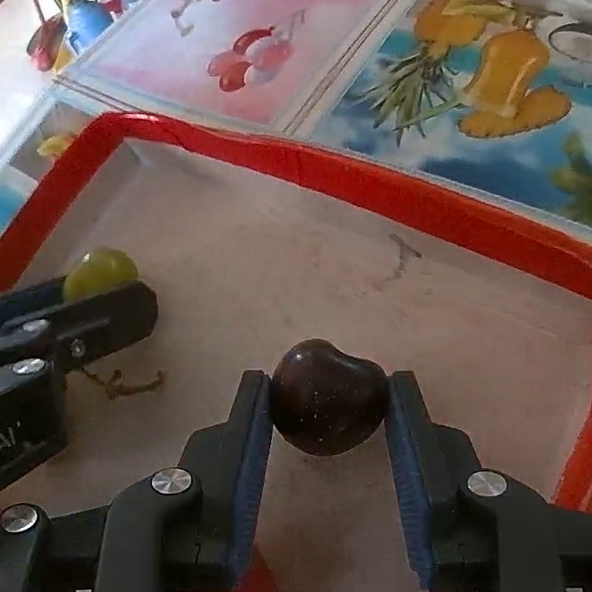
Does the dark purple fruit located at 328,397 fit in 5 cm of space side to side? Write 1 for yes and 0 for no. 1
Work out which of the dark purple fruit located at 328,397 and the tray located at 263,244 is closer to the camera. dark purple fruit
